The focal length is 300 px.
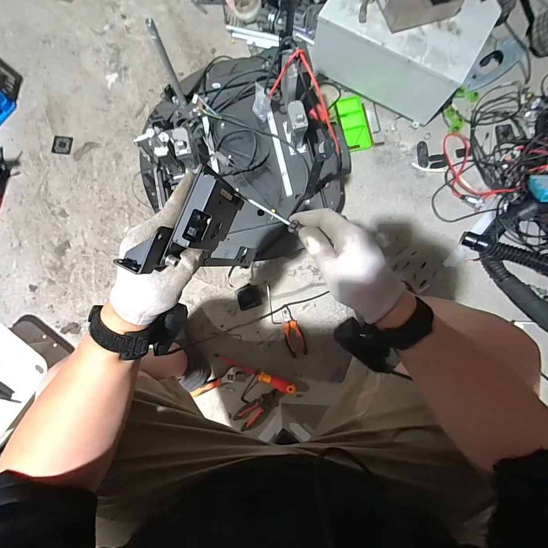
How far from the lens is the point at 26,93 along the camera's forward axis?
3.301 feet

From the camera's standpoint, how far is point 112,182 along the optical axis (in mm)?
959

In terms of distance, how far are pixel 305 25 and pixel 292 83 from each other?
510 millimetres

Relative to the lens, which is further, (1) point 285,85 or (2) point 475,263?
(2) point 475,263

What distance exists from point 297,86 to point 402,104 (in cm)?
43.6

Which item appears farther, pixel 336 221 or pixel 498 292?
pixel 498 292

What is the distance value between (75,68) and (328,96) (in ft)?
2.991

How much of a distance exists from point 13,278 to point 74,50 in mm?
844

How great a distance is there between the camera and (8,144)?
959 mm

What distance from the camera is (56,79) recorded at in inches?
39.24

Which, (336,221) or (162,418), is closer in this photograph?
(336,221)

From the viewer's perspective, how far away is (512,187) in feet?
3.063

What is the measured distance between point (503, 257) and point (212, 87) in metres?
0.956

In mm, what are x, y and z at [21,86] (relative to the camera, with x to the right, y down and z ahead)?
(-929, -690, 1004)

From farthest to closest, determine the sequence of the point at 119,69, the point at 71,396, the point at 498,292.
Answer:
the point at 119,69, the point at 498,292, the point at 71,396

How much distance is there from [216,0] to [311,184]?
888 mm

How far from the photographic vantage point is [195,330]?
89.9cm

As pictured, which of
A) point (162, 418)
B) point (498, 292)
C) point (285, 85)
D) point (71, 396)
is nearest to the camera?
point (71, 396)

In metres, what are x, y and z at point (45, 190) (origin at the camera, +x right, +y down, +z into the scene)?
(-0.779, -0.284, 0.951)

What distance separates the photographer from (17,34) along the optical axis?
1.019 m

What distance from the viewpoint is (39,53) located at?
1.005m

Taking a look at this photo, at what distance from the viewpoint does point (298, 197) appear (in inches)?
31.18

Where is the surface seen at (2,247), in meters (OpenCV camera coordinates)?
(-0.903, -0.087, 0.928)
